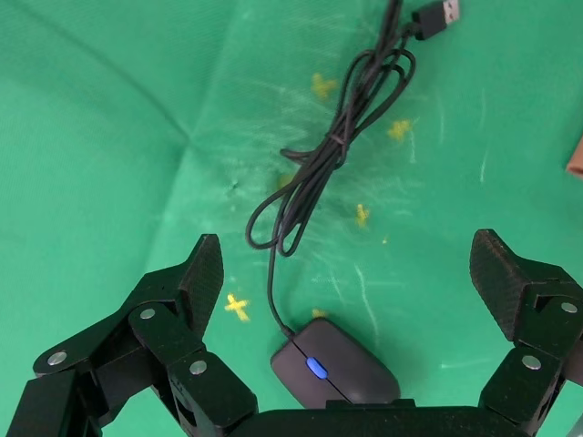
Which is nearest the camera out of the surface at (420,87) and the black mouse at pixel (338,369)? Closer: the surface at (420,87)
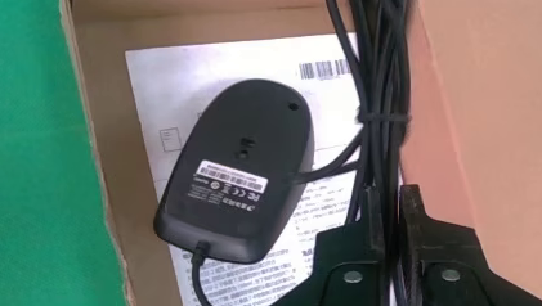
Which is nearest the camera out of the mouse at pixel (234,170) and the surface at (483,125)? Closer: the mouse at pixel (234,170)
